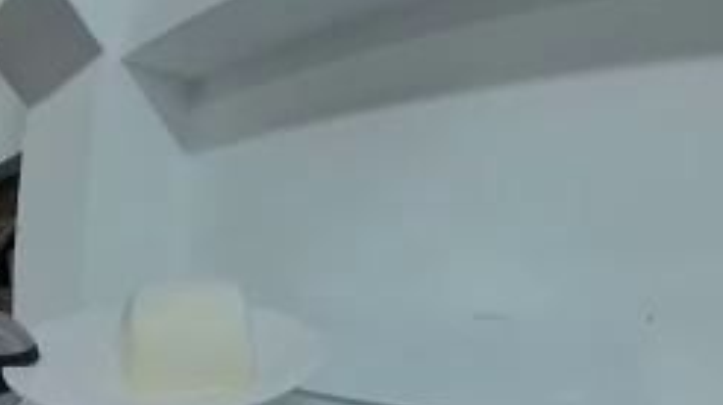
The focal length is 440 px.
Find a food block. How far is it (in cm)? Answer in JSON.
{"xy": [189, 341], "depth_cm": 19.0}
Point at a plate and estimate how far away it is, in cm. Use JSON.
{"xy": [77, 359], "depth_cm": 18.8}
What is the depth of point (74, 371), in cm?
17.7
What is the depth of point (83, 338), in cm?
21.2
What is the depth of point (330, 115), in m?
0.661
